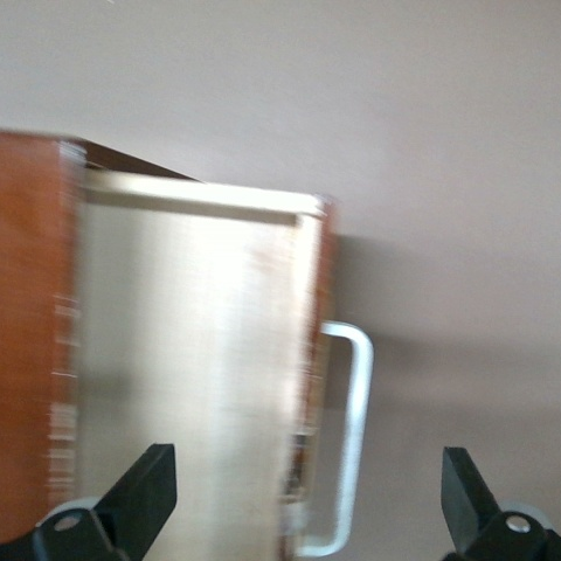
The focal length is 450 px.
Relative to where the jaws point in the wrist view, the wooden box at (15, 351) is two centimetres up.
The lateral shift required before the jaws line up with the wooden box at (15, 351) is sixteen centimetres to the left.
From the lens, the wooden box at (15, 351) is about twenty-four centimetres away.
